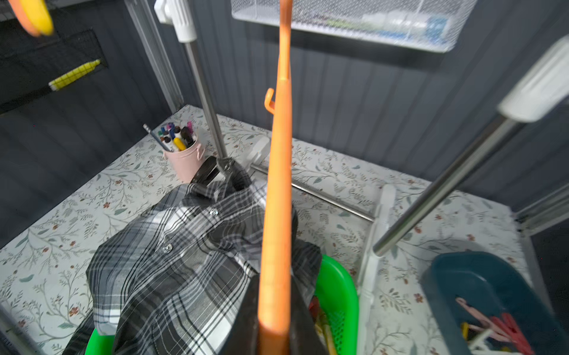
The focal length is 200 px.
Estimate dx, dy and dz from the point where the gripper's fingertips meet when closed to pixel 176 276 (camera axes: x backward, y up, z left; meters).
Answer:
(-0.180, -0.081, 0.138)

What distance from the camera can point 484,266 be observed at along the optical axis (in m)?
0.402

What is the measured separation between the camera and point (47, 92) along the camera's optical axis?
41.2cm

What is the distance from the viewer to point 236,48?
1.907 ft

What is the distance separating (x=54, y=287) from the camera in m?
0.429

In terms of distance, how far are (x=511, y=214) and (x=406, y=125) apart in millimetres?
340

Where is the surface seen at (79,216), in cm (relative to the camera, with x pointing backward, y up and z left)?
(-52.9, -10.6, 52.0)

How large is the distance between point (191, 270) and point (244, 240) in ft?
0.309

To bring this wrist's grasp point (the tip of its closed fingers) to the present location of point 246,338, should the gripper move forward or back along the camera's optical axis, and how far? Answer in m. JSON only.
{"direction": "back", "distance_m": 0.036}

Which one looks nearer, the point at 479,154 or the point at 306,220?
the point at 479,154

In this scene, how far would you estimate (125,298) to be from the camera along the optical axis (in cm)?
27.4

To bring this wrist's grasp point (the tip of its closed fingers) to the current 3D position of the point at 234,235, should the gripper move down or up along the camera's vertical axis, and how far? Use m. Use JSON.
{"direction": "down", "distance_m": 0.028}

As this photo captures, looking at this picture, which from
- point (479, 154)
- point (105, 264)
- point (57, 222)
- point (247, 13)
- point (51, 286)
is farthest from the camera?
point (57, 222)

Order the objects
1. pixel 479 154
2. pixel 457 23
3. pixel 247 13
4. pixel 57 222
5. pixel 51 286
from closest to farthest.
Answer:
pixel 479 154 < pixel 457 23 < pixel 247 13 < pixel 51 286 < pixel 57 222

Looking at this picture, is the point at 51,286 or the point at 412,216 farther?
the point at 51,286

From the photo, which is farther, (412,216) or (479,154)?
(412,216)

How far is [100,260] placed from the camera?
1.028 ft

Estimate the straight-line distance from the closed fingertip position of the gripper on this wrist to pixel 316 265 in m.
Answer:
0.263

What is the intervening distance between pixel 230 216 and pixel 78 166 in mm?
641

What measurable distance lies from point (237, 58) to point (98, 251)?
1.811 feet

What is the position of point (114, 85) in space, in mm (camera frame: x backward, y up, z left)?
(-643, 268, 520)

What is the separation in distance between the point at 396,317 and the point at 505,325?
0.184m

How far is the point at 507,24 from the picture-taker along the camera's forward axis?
33.1 centimetres

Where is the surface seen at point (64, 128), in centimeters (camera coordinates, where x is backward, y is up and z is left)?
(-56.2, 12.2, 59.7)

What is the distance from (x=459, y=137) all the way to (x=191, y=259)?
0.623 m

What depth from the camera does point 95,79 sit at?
1.946ft

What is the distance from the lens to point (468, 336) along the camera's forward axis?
1.158ft
